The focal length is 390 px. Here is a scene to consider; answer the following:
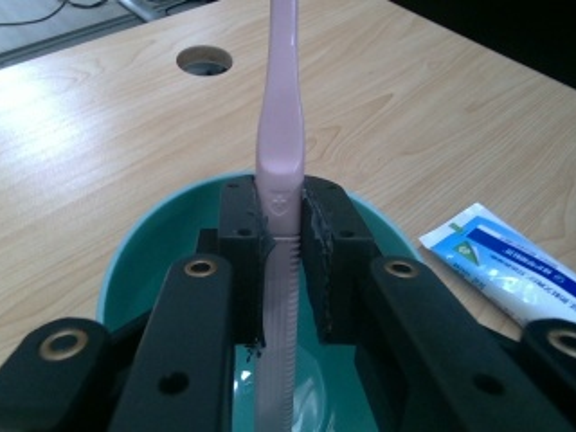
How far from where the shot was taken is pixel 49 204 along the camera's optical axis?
8.74 inches

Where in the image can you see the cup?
(143, 261)

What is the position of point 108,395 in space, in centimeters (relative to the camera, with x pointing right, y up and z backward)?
(-2.8, -2.9, -6.0)

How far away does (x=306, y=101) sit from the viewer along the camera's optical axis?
0.317 metres

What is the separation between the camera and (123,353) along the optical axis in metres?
0.067

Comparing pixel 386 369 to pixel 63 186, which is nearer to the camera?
pixel 386 369

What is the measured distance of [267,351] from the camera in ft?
0.354

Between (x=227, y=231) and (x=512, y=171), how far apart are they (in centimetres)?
28.1

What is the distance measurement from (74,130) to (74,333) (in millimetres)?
246

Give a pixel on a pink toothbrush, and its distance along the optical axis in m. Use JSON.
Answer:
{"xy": [279, 135], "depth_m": 0.090}

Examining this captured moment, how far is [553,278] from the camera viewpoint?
0.213m

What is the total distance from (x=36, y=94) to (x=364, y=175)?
25.1 centimetres

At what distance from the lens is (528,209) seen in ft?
0.904

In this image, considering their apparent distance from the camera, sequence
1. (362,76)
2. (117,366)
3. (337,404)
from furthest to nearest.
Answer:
(362,76) → (337,404) → (117,366)

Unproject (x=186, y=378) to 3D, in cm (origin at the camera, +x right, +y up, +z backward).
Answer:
(-1.4, -2.2, -5.2)

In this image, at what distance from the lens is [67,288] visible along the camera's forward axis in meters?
0.192

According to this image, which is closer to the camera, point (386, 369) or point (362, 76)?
point (386, 369)

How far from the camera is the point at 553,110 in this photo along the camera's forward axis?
355 mm

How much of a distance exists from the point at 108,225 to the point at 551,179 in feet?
1.006
